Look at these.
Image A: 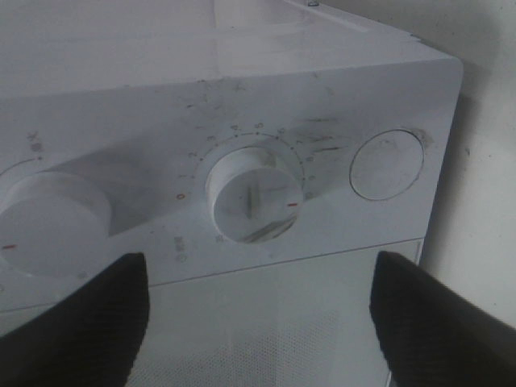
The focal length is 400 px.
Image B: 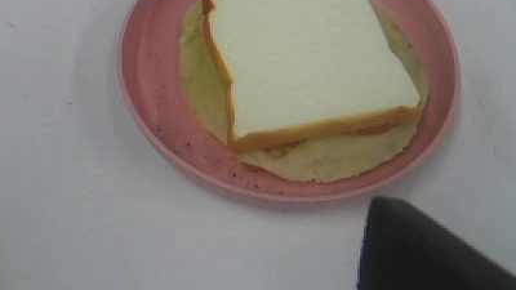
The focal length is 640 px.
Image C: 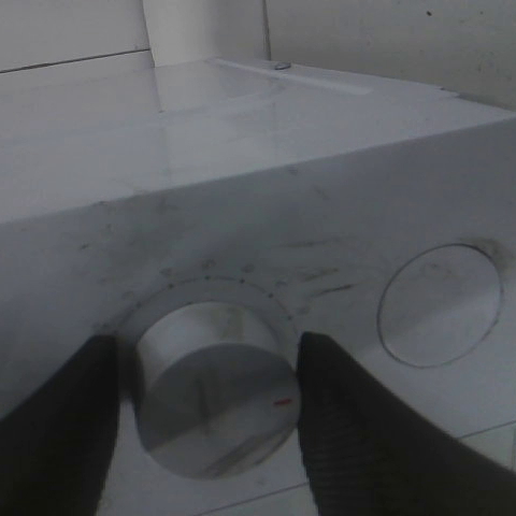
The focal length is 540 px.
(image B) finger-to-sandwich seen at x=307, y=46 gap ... 271 mm
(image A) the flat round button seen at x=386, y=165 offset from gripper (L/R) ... right: 59 mm
